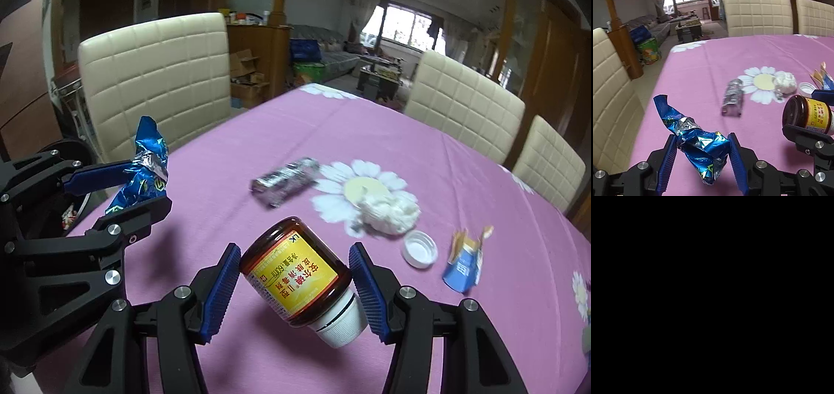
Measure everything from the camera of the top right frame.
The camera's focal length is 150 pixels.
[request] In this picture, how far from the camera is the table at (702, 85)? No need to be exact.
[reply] Somewhere near 13 in.
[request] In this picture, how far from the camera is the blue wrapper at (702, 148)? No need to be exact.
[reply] Somewhere near 4 in.
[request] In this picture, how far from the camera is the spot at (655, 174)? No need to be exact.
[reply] Somewhere near 3 in.
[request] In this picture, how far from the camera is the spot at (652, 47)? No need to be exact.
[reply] Somewhere near 95 in.
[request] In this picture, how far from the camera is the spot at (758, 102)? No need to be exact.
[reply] Somewhere near 10 in.
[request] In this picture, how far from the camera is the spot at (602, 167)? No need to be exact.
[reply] Somewhere near 12 in.
